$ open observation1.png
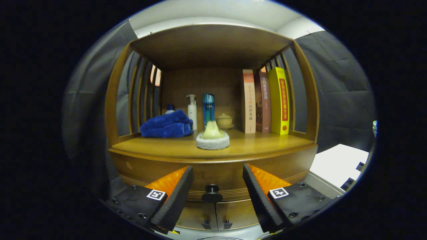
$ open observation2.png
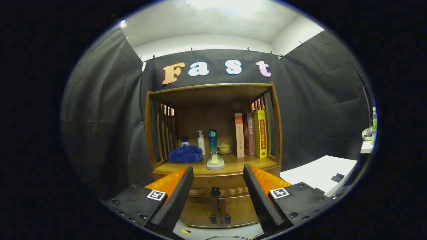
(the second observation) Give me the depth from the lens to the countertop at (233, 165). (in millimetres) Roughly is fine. 471
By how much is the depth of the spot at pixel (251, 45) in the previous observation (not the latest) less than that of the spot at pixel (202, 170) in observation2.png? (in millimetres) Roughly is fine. 142
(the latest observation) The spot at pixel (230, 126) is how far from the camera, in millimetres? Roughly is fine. 780
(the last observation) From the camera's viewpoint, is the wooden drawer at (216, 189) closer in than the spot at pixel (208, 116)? Yes
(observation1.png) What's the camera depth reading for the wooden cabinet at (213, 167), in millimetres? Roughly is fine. 194
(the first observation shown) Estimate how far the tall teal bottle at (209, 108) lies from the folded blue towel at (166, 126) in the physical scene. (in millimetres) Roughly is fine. 220
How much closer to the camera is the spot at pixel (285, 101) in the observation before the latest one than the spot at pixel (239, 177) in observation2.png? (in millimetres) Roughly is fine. 61
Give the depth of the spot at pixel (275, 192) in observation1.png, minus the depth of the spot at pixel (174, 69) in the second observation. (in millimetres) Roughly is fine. -1114
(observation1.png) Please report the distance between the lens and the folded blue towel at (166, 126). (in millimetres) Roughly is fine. 345
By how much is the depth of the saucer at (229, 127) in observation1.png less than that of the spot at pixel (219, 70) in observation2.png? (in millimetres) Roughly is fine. 682
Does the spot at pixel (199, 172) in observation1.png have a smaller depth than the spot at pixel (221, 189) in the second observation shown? Yes
